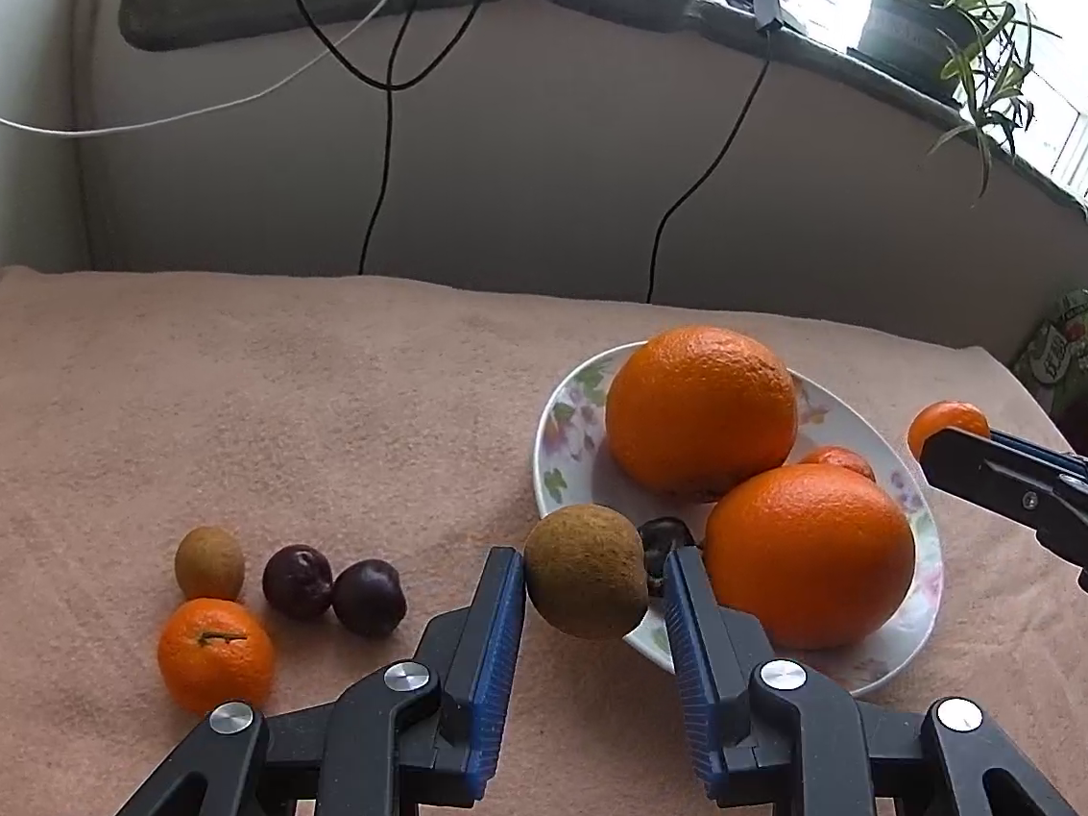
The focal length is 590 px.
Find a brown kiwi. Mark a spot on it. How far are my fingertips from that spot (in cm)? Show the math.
Where the fingertips would meet: at (592, 564), depth ≈ 13.1 cm
Brown kiwi: at (588, 571), depth ≈ 11.3 cm
Ahead = object depth - fingertip depth = 11.3 - 13.1 = -1.8 cm
Right of the fingertips ≈ -0.1 cm
Down from the fingertips ≈ -0.3 cm
Straight-line distance = √(ahead² + right² + down²) = √((-1.8)² + (-0.1)² + (-0.3)²) = 1.8 cm
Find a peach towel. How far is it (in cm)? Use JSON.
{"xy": [125, 399], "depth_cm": 19.9}
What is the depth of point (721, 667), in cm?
8.0
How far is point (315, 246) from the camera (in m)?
0.41
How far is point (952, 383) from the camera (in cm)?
41.1
